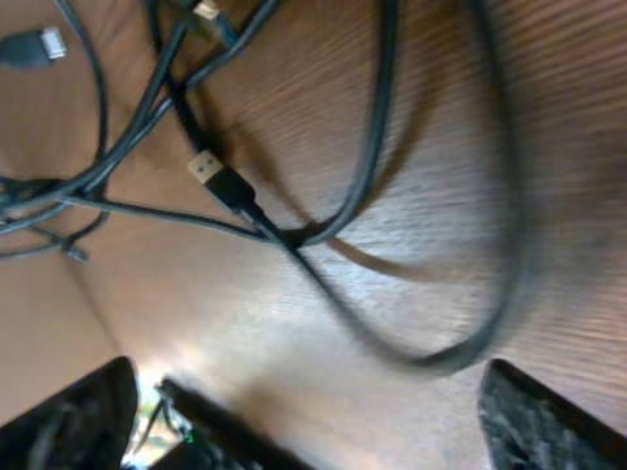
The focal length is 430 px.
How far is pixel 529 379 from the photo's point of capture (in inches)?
3.28

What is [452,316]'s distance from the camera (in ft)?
0.48

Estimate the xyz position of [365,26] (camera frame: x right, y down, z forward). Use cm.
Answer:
(1.4, -5.8, 11.8)

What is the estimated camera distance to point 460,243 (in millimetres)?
129

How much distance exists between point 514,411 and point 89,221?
1.715 ft

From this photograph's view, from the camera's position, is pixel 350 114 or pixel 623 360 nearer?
pixel 623 360

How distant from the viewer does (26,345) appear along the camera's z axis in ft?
2.71

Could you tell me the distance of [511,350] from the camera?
13.4 cm

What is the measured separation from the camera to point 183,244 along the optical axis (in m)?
0.31

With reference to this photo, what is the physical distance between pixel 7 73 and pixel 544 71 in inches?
22.15

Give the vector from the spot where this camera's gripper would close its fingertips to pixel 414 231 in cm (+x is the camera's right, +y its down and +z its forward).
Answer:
(3.4, -3.6, 4.5)

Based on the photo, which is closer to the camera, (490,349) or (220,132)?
(490,349)

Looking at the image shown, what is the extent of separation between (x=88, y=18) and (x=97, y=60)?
0.03 meters

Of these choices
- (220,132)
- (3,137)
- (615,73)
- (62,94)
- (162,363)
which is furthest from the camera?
(3,137)

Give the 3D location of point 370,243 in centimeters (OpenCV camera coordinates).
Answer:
(2.1, 0.3, 15.9)

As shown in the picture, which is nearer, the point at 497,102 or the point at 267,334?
the point at 497,102

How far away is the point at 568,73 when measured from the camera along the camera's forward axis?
0.291 ft

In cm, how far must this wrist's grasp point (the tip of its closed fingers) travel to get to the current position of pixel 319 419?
19.7

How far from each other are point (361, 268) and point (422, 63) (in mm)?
83

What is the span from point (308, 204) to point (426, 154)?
0.06m

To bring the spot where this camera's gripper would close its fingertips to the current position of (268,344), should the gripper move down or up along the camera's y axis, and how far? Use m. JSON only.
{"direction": "down", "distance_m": 0.037}

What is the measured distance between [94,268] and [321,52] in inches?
24.19

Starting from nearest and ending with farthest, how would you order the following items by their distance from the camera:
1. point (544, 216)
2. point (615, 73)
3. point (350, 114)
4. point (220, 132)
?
point (615, 73), point (544, 216), point (350, 114), point (220, 132)

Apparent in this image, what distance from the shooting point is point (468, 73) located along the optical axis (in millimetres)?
104

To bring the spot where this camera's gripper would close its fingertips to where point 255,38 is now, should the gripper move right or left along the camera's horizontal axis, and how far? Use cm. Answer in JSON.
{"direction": "left", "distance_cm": 2.0}

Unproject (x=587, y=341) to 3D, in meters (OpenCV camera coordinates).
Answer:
(0.073, 0.029, 0.114)

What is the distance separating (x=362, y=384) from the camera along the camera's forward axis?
0.694 feet
